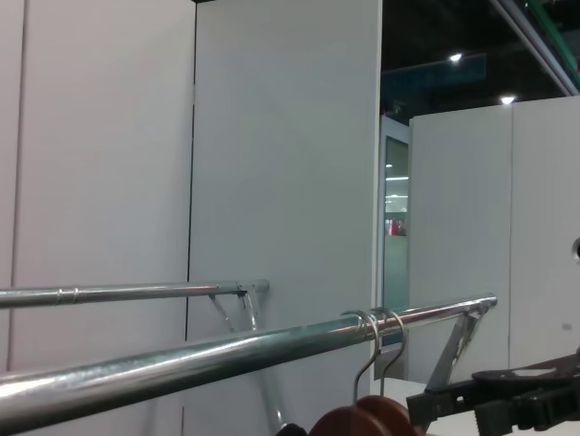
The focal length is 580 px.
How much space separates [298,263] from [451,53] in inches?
160.13

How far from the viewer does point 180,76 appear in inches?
48.10

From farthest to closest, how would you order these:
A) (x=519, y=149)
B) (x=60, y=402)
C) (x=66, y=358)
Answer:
1. (x=519, y=149)
2. (x=66, y=358)
3. (x=60, y=402)

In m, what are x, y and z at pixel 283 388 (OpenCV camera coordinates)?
(-0.012, 0.317, 1.082)

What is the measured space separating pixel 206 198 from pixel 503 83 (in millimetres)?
4195

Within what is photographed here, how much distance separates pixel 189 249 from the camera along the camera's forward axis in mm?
1248

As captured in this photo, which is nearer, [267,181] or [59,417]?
[59,417]

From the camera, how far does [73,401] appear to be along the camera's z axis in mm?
266

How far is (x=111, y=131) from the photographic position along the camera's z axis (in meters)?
1.10

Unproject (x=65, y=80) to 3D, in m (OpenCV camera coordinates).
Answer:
(-0.390, -0.238, 1.025)

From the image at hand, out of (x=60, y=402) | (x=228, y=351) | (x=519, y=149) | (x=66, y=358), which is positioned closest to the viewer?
(x=60, y=402)

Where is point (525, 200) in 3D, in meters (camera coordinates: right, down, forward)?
(0.787, -0.059, 1.982)

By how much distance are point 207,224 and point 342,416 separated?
2.502 ft

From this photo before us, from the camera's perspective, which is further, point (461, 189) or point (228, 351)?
point (461, 189)

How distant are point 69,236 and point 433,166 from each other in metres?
1.49

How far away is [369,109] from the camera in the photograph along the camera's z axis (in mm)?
1036

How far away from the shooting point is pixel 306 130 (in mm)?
1102

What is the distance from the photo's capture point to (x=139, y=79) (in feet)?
3.75

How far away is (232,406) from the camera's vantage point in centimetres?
115.9

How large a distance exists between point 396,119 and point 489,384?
5.16 m

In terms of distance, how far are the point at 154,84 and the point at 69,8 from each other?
208mm

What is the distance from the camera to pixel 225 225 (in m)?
1.20
